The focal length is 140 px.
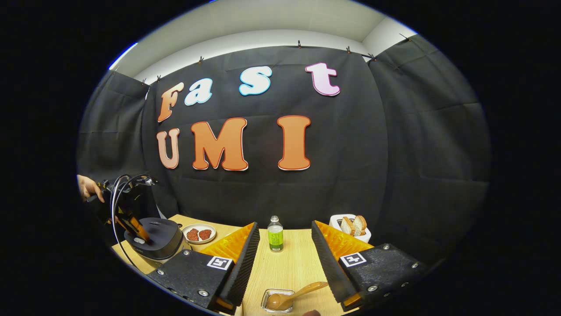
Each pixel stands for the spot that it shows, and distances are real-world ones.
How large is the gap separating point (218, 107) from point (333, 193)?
0.853 metres

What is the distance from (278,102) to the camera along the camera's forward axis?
27.39 inches

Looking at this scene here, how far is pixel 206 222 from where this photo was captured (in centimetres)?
73.3

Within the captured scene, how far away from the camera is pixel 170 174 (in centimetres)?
73.4

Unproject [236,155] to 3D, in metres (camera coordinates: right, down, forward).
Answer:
(-0.241, -0.035, 0.717)

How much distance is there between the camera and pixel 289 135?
0.703m

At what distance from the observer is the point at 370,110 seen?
684 millimetres

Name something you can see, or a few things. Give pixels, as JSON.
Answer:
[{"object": "cooker", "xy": [153, 239]}, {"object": "chopstick holder", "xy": [266, 301]}]

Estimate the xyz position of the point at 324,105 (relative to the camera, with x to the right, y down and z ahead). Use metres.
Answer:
(0.241, -0.352, 0.691)

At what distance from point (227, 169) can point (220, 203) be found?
0.807 feet

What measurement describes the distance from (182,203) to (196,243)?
15.87 inches

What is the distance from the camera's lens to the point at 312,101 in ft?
2.269

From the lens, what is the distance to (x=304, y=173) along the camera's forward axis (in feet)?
2.334

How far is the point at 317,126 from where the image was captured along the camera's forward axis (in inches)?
27.48

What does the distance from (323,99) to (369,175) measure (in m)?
0.556
